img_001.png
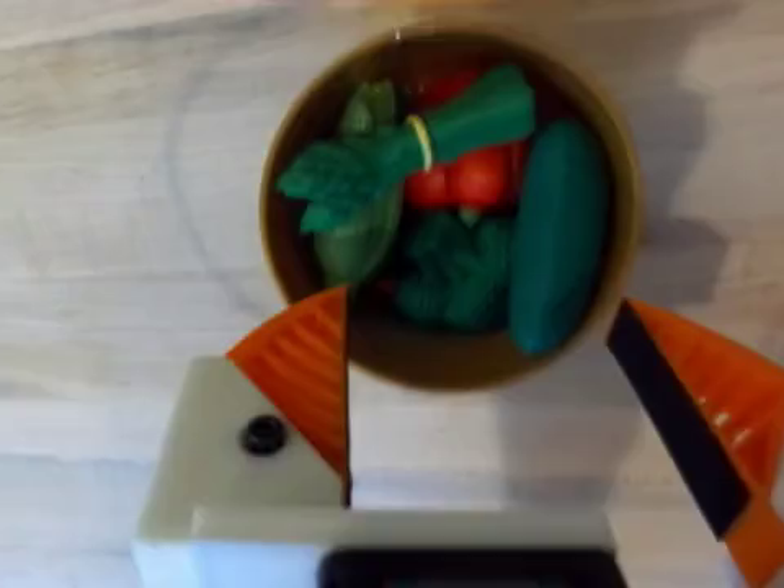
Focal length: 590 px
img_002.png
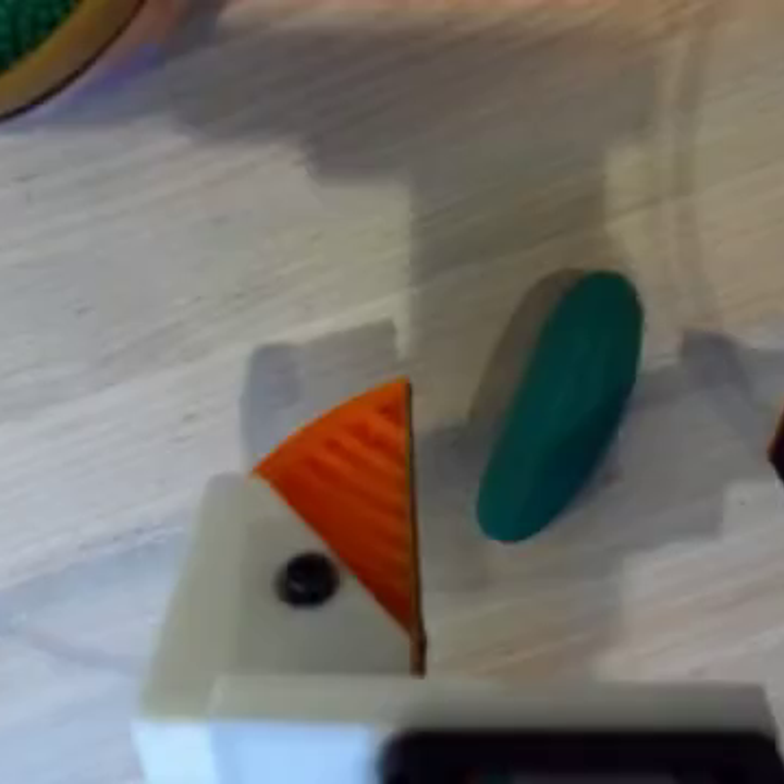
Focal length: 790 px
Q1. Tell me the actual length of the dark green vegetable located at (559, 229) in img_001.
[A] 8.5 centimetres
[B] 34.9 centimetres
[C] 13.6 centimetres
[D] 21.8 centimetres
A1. A

